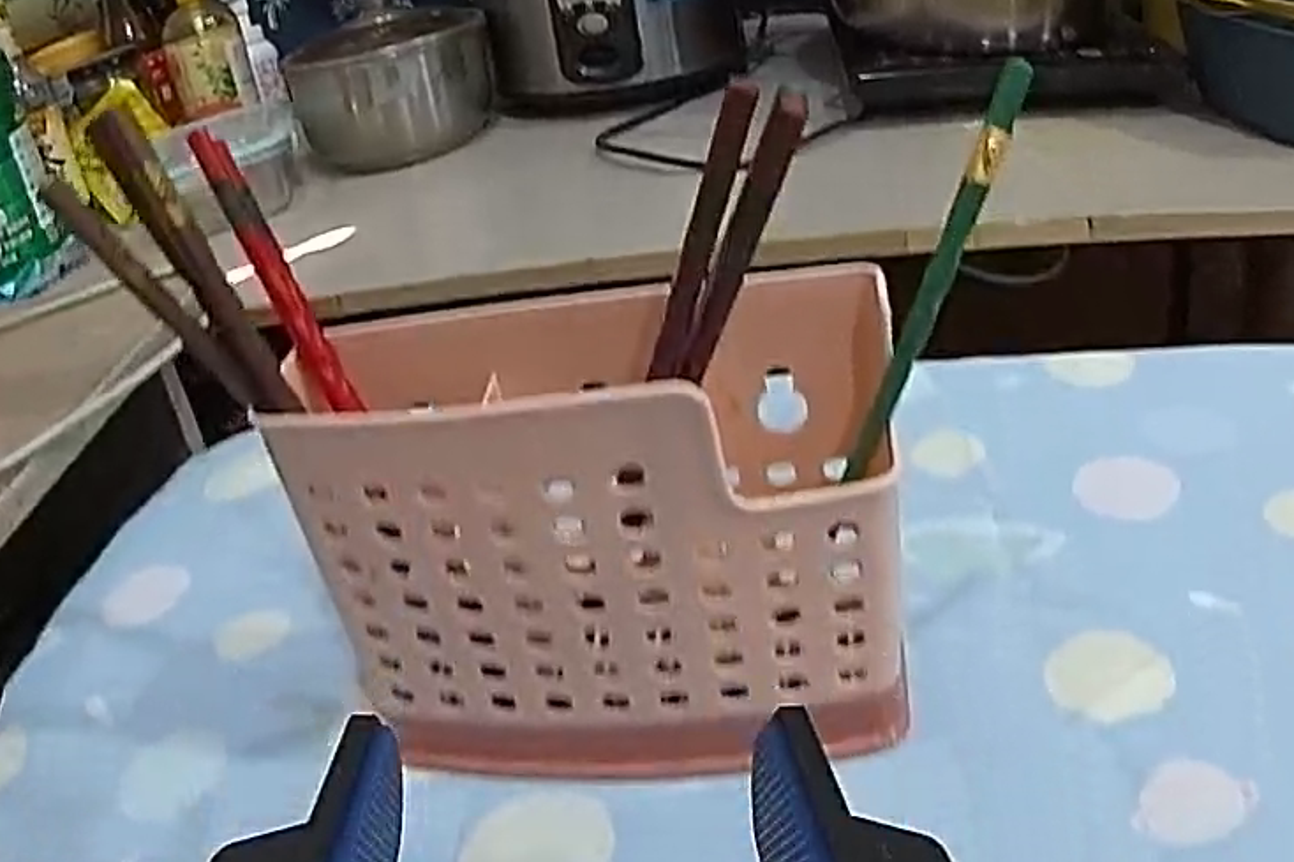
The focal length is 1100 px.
(1) Which side of the green chopstick at x=1014, y=76 would I tap, left or right as seen in the image, to move it farther from the red chopstick at x=221, y=171?
Solution: left
(2) Suppose a detector swapped the horizontal pixel positions of the brown chopstick at x=741, y=92 and the green chopstick at x=1014, y=76, with x growing rightward. Would the x-value it gives the green chopstick at x=1014, y=76 be too large or too small?
Solution: too small
(3) After rotating the image a quarter turn to the right, would the brown chopstick at x=741, y=92 sit above or below the red chopstick at x=221, y=171?
Solution: below
